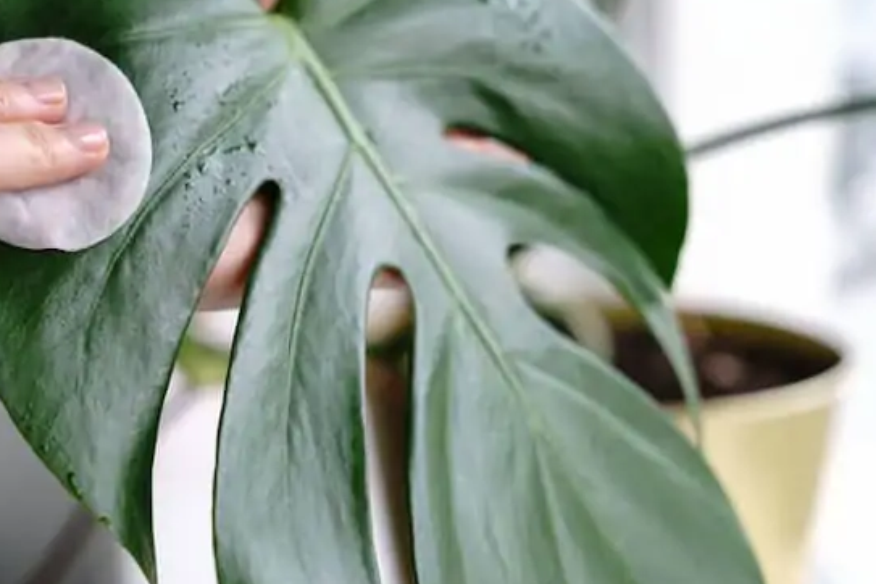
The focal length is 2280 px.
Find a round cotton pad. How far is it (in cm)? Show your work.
Pixel: (91, 191)
Endpoints: (68, 250), (75, 42)
Span in the image = sqrt((75 - 68)^2 + (250 - 42)^2) = 208 px
Physical span: about 5.8 cm
Distance = focal length * physical span / span in the image = 2280 * 5.8 / 208 = 63.6 cm
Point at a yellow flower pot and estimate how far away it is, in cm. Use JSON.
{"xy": [767, 438], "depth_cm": 89.7}
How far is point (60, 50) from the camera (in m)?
0.646
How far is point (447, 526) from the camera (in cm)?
67.0
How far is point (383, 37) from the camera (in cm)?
74.2
